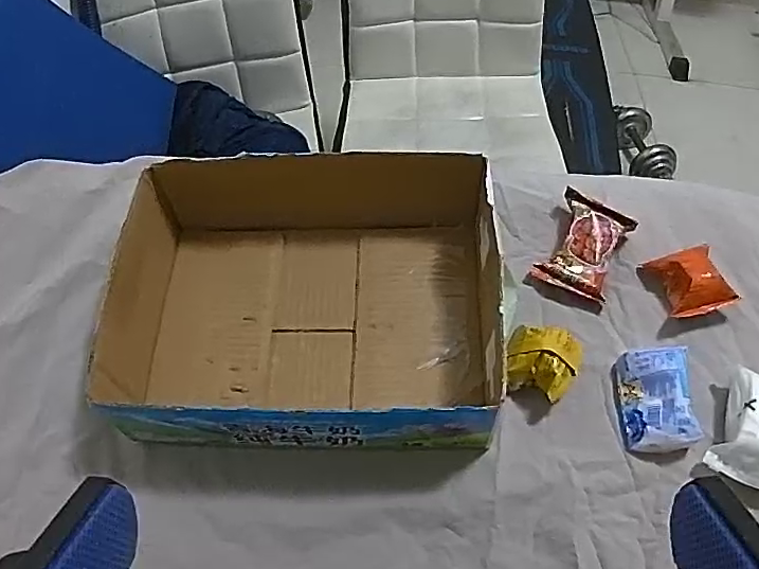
Sliding the light blue pack at [658, 398] away from the yellow pack at [542, 361]? Push it left or right, as the camera sees it? Format: JSON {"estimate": "right"}
Should a planner that only sees the left half of the picture be able to grasp the yellow pack at [542, 361]? Format: JSON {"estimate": "no"}
If a crop mistakenly cut the orange pack at [690, 282] out of the photo, which half was kept, right or left? Format: JSON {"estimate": "left"}
